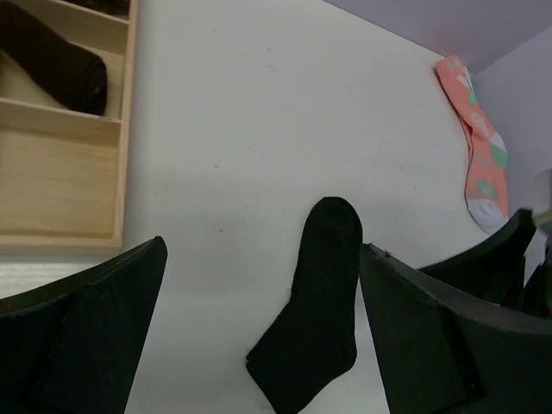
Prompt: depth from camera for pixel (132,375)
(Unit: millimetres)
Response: Looking through the camera, pixel (132,375) is about 118 millimetres away.

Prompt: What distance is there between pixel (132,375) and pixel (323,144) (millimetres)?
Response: The distance from pixel (132,375) to pixel (323,144) is 408 millimetres.

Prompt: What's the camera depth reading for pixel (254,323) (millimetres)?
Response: Looking through the camera, pixel (254,323) is about 356 millimetres away.

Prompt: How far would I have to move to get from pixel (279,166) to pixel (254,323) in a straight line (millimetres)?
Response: The distance of pixel (279,166) from pixel (254,323) is about 192 millimetres.

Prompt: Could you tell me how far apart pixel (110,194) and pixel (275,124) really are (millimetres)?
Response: The estimated distance from pixel (275,124) to pixel (110,194) is 224 millimetres.

